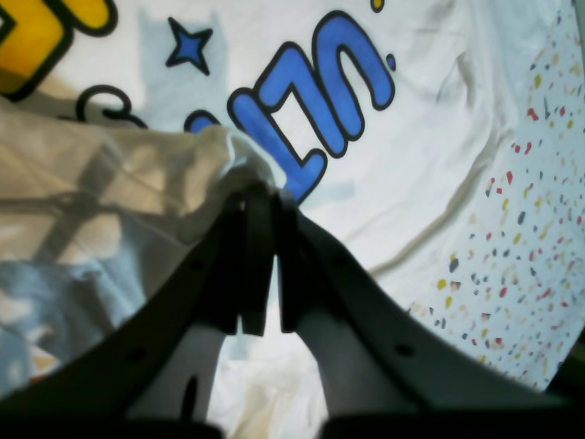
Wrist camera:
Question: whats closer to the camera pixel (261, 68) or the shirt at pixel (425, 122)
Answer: pixel (261, 68)

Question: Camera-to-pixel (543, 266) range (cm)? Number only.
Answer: 42.3

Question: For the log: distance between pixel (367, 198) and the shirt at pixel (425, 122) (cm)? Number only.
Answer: 7.3

